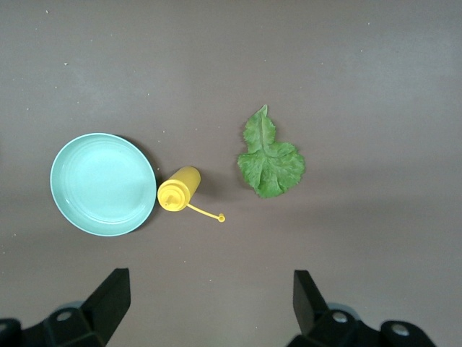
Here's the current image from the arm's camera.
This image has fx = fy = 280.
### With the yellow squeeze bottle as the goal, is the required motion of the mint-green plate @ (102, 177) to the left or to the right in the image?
Right.

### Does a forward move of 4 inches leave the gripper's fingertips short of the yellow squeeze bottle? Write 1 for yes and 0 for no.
1

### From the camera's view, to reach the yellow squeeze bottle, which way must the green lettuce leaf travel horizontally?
Left.

